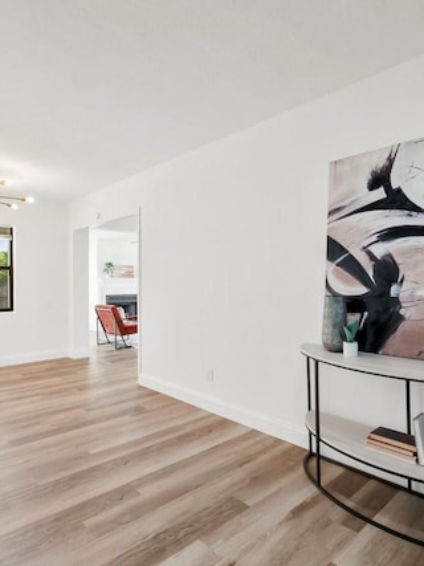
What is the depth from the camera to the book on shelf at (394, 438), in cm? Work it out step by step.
Edge pixels: (370, 432), (416, 444)
Real size across the view ≈ 26.3 cm
Size in the image = sqrt((416 - 370)^2 + (444 - 432)^2) = 48 px
Focal length ≈ 380 px
Distance = focal length * real size / size in the image = 380 * 26.3 / 48 = 208.2 cm
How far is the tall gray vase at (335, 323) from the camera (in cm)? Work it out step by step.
Edge pixels: (336, 295), (332, 352)
Real size across the view ≈ 35.4 cm
Size in the image = sqrt((336 - 332)^2 + (352 - 295)^2) = 57 px
Distance = focal length * real size / size in the image = 380 * 35.4 / 57 = 236.0 cm
